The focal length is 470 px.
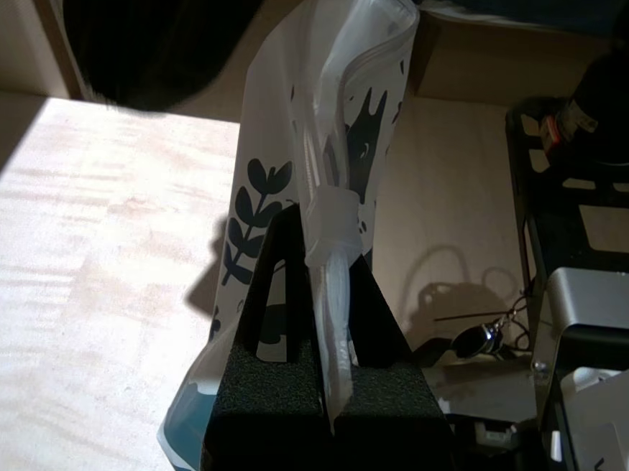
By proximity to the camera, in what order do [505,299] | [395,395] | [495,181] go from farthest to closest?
[495,181] > [505,299] > [395,395]

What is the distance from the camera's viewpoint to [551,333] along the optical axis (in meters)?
0.410

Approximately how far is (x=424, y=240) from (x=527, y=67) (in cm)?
68.7

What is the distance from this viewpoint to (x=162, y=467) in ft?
0.694

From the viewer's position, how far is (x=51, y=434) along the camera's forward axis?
211 mm

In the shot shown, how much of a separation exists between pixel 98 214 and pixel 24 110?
117mm

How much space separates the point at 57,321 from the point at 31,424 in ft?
0.176

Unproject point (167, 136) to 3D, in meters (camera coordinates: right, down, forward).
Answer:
(-0.104, -0.071, 0.325)

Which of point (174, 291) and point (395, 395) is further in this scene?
point (174, 291)

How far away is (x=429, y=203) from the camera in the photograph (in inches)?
54.12

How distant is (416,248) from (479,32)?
67.1 cm

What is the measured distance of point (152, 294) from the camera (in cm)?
25.8

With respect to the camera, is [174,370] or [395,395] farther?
[174,370]

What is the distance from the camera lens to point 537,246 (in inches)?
17.48

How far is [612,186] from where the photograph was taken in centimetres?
47.3

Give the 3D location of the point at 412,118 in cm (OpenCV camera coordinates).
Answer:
(31.6, -37.9, 155.1)

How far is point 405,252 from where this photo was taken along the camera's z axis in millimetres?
1272

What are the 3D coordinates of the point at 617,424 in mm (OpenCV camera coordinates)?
(196, 124, 322)

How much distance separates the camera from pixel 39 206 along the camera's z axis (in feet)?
0.916

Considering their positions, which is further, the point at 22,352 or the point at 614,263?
the point at 614,263

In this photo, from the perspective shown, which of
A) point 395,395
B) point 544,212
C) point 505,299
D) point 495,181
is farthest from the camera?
point 495,181

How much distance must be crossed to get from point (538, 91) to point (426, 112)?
36.4 centimetres

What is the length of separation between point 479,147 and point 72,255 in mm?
1457
